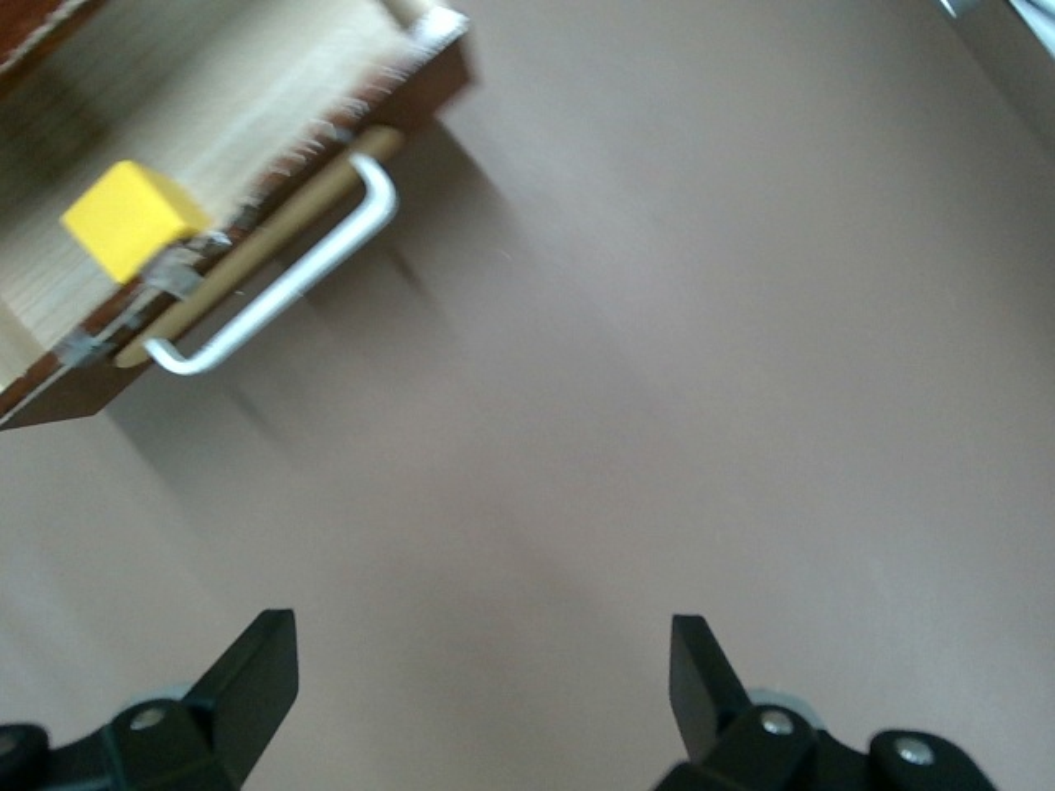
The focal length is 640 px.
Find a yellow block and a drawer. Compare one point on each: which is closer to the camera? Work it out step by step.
Yellow block: pixel (134, 213), depth ≈ 33.3 cm
Drawer: pixel (266, 102), depth ≈ 37.7 cm
Comparison: 33.3 < 37.7
Answer: yellow block
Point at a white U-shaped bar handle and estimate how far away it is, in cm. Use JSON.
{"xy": [375, 213], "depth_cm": 34.7}
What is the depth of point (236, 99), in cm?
37.7
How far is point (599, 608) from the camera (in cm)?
50.9
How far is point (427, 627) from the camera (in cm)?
51.5
